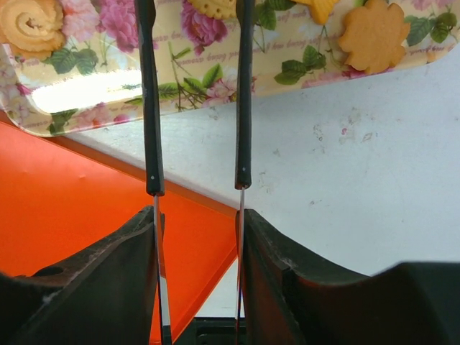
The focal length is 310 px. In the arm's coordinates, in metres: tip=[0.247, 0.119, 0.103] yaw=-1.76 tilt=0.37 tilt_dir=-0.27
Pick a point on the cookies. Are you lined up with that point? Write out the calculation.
Cookies: pixel (31, 21)
Spot straight below the gripper: (196, 134)
Offset right in the image ≈ -0.098 m
Offset up in the image ≈ 0.078 m
Image right, in the arm's axes = (cos(yaw), sin(yaw)) = (cos(-1.76), sin(-1.76)) = (-0.188, -0.982)
Image up, in the arm's axes = (-sin(yaw), cos(yaw)) = (0.982, -0.188)
Move = offset right × image right + offset up × image up = -0.098 × (-0.188, -0.982) + 0.078 × (0.982, -0.188) = (0.095, 0.082) m
Target = tip + move = (0.247, 0.119) + (0.095, 0.082) = (0.342, 0.201) m
Length of the move = √(0.095² + 0.082²) = 0.125 m
Lined up (within 0.02 m)? 0.125 ≥ 0.02, so no
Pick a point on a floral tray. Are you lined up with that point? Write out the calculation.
Floral tray: pixel (118, 98)
Spot straight below the gripper: (196, 134)
Offset right in the image ≈ -0.053 m
Offset up in the image ≈ 0.029 m
Image right, in the arm's axes = (cos(yaw), sin(yaw)) = (cos(-1.76), sin(-1.76)) = (-0.188, -0.982)
Image up, in the arm's axes = (-sin(yaw), cos(yaw)) = (0.982, -0.188)
Move = offset right × image right + offset up × image up = -0.053 × (-0.188, -0.982) + 0.029 × (0.982, -0.188) = (0.038, 0.047) m
Target = tip + move = (0.247, 0.119) + (0.038, 0.047) = (0.285, 0.166) m
Length of the move = √(0.038² + 0.047²) = 0.060 m
Lined up (within 0.02 m)? 0.060 ≥ 0.02, so no
